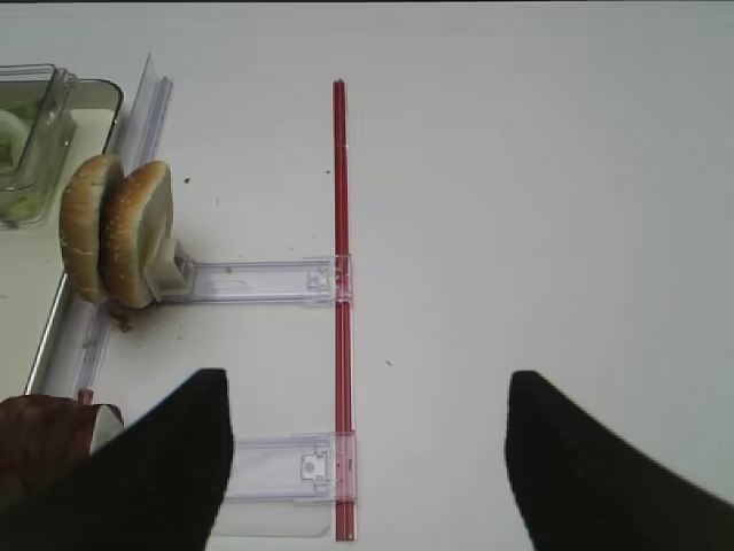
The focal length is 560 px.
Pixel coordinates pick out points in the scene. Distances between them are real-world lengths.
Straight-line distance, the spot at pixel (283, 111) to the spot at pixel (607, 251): 30.1 centimeters.
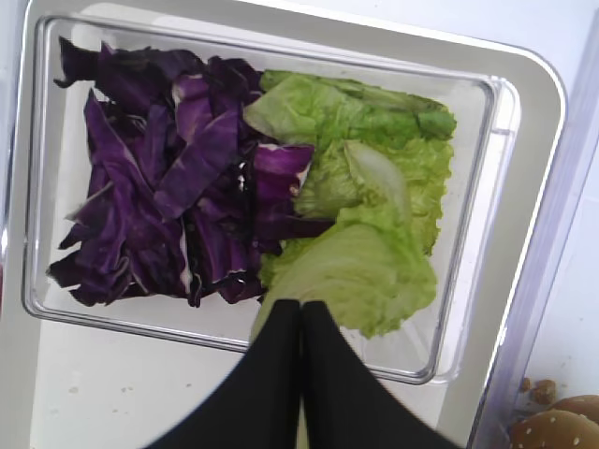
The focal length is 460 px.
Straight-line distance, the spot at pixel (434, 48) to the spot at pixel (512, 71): 3.9 centimeters.
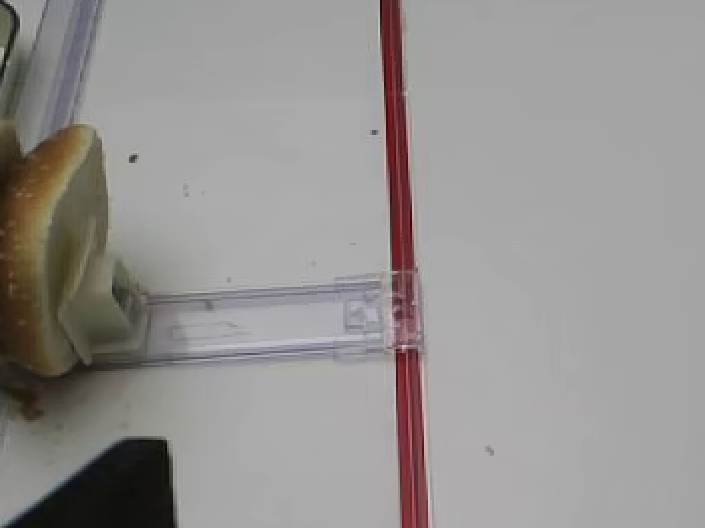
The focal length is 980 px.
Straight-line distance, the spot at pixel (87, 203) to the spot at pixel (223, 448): 10.6 centimeters.
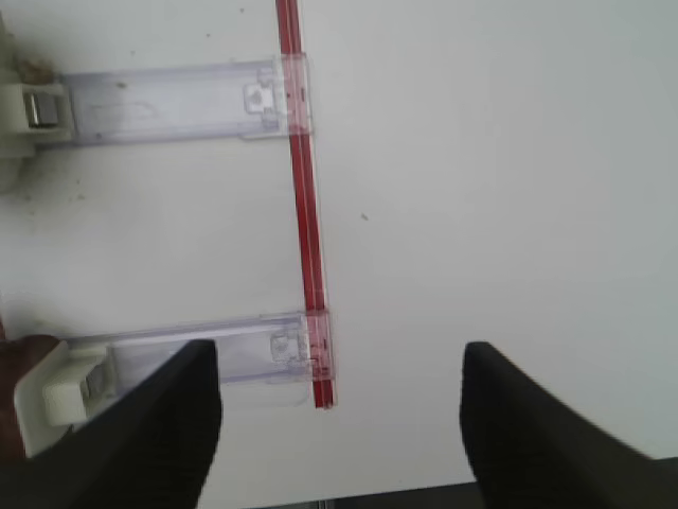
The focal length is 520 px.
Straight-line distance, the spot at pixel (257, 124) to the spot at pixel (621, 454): 22.0 centimeters.
